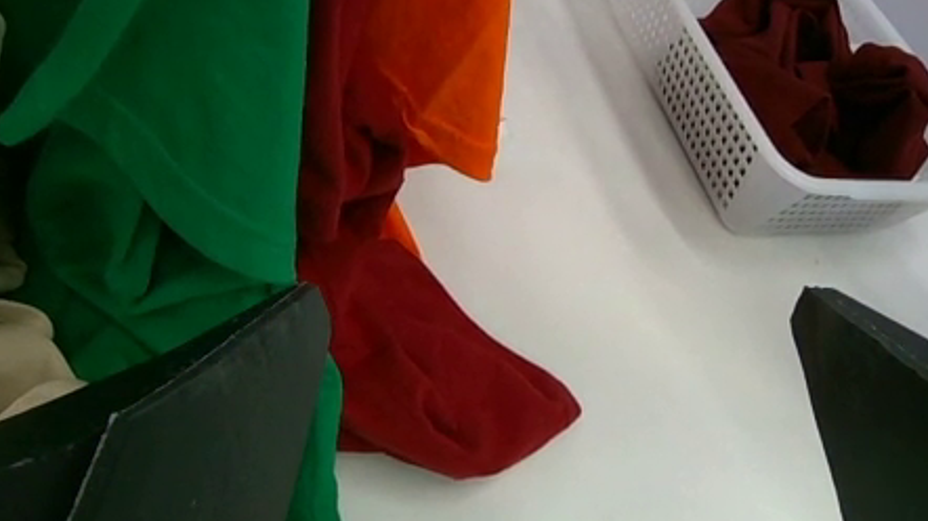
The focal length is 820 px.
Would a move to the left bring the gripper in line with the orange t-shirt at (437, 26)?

Yes

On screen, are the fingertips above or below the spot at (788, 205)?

Below.

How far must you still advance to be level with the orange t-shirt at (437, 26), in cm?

Roughly 17.8 centimeters.

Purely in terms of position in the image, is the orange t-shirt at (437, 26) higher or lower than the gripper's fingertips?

Higher.

